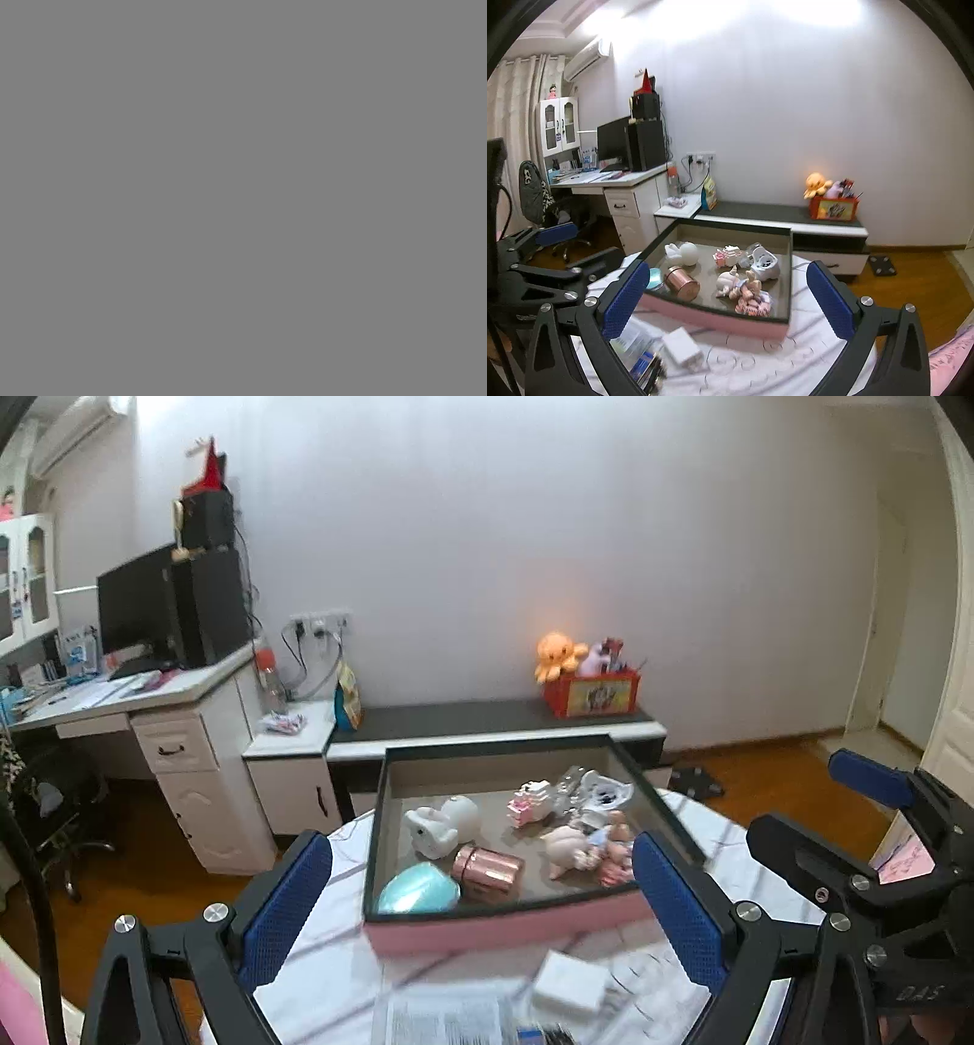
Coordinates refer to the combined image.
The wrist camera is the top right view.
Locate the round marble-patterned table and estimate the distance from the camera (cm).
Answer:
(806, 344), 19.4 cm

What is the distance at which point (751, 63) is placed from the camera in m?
1.01

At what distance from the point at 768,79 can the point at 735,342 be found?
136.6cm

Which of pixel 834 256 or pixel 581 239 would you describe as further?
pixel 581 239

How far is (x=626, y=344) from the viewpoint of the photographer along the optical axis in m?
0.17

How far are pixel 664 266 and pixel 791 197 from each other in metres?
1.16

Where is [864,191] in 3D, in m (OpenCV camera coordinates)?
(1.044, -0.131, 1.139)

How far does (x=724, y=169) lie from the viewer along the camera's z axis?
4.538 feet

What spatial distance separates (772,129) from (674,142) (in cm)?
75.5

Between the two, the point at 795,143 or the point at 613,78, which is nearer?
the point at 795,143

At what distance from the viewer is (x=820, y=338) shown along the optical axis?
0.650 feet

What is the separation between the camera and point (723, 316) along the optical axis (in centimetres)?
21.5

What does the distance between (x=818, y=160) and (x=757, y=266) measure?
1.12m

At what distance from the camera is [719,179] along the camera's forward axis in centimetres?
143.4

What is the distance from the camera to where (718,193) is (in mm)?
1481

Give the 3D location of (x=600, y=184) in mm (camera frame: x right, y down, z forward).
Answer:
(-880, -168, 1093)

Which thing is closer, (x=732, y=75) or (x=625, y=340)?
(x=625, y=340)

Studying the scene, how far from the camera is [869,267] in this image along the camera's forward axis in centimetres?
112.4
